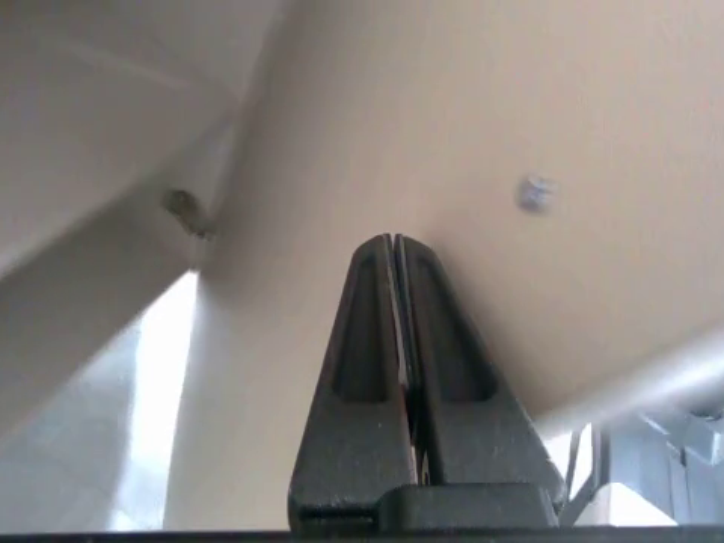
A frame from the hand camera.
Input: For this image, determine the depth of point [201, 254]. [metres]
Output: 0.624m
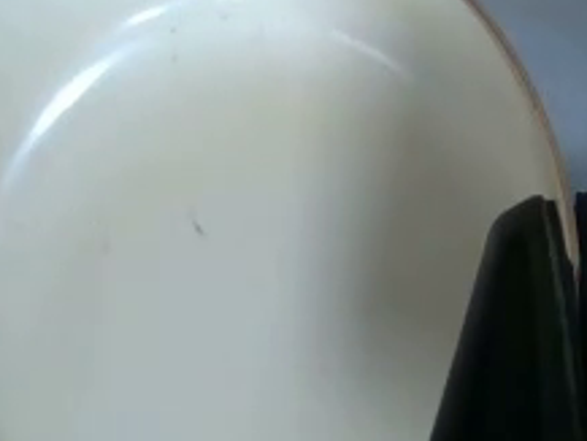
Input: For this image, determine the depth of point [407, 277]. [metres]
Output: 0.162m
